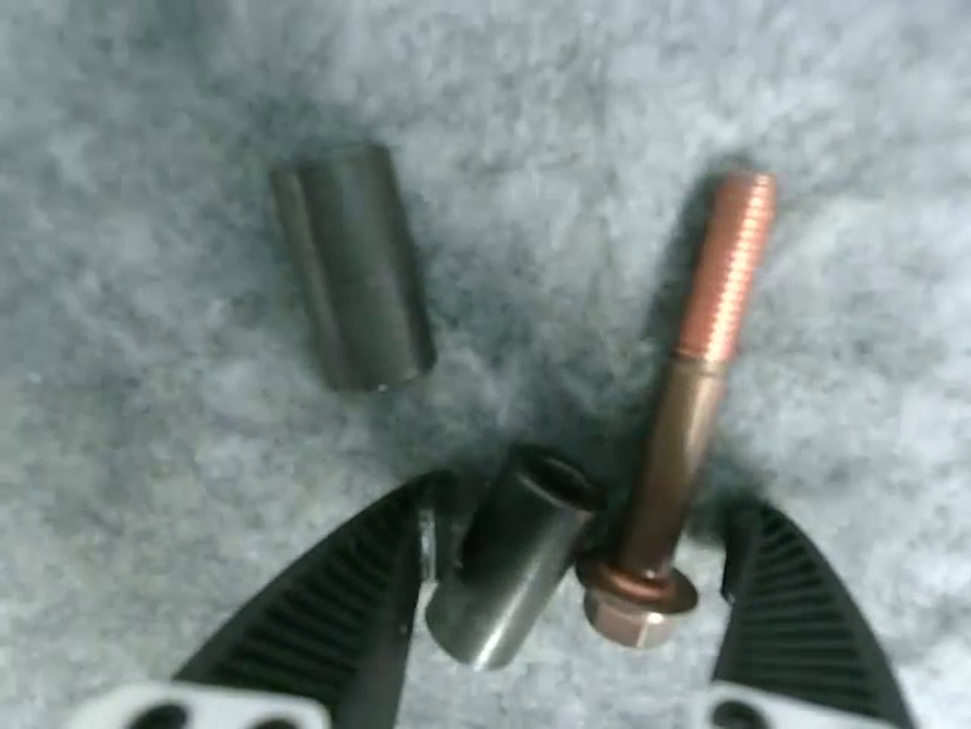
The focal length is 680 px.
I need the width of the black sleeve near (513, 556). 0.7 inches
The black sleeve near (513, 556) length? 1.6 inches
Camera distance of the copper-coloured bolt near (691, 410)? 4.4 inches
